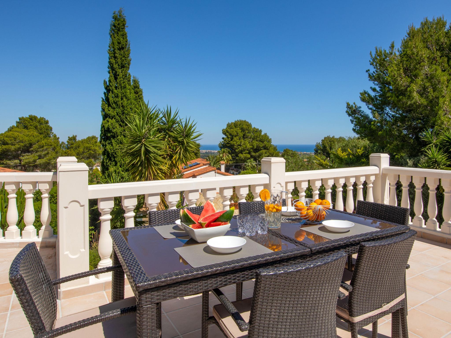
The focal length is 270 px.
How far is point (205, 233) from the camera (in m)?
1.52
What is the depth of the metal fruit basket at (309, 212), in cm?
192.5
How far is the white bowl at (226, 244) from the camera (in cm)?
143.8
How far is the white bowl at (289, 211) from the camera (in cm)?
213.9
